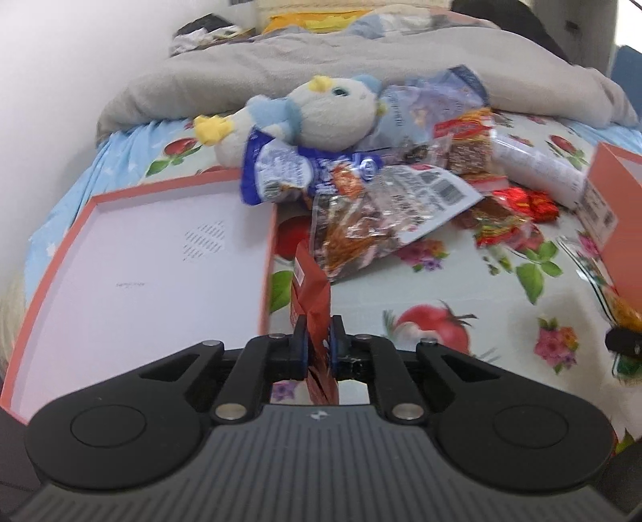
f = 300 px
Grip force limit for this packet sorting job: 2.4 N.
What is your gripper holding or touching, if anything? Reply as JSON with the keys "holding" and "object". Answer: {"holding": true, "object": "narrow reddish-brown packet"}
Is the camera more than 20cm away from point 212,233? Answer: yes
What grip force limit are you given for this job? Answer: The grip force limit is 2.4 N.
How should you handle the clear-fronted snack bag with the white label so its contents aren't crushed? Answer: Grip it lightly by an edge
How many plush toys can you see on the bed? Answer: One
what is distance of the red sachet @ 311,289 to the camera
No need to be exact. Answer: 14cm
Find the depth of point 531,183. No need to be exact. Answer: 34cm
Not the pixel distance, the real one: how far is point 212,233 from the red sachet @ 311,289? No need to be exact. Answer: 23cm
